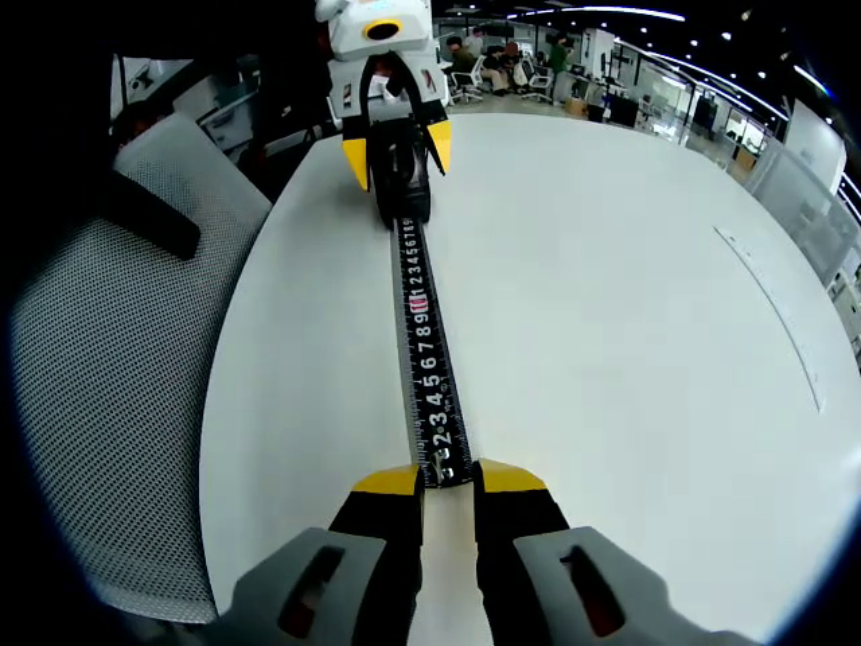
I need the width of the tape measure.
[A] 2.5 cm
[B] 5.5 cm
A
